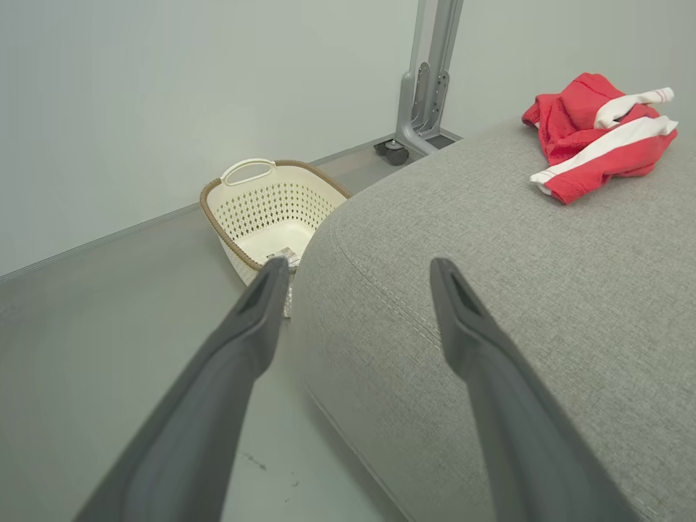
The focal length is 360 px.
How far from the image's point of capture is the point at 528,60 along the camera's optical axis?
0.751m

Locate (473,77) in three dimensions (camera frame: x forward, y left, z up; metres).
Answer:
(0.856, -0.307, 0.449)

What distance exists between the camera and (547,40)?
70.8cm

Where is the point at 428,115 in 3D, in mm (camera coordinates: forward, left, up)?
(930, -212, 384)

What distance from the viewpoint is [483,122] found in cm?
88.5

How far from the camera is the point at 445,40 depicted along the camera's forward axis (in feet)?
2.748

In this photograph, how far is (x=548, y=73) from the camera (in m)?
0.737

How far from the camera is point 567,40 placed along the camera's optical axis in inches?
26.83

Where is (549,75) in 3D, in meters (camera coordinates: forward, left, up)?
(0.736, -0.428, 0.396)

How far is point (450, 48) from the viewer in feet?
2.799

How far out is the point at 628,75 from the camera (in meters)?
0.639

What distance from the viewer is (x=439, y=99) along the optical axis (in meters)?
0.932
